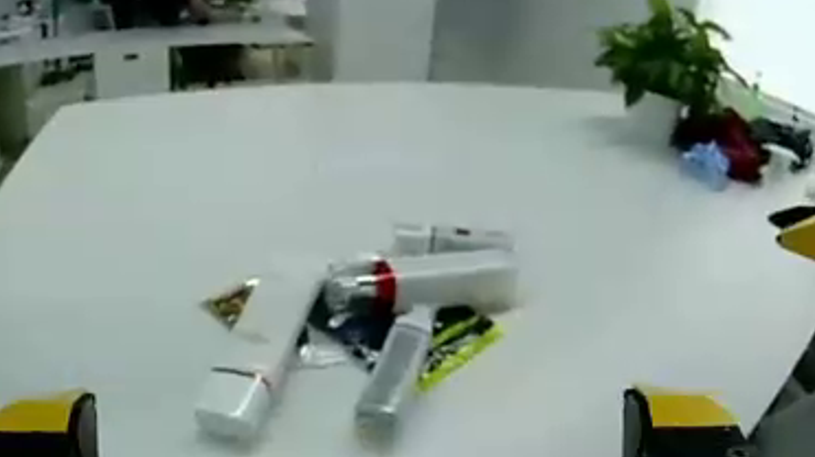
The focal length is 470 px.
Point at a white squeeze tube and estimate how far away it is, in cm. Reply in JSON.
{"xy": [236, 405], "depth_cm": 24.8}
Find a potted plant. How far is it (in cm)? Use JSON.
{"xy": [664, 58], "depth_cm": 86.2}
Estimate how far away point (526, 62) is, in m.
2.91
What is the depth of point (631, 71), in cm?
89.7
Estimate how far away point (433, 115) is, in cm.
99.3
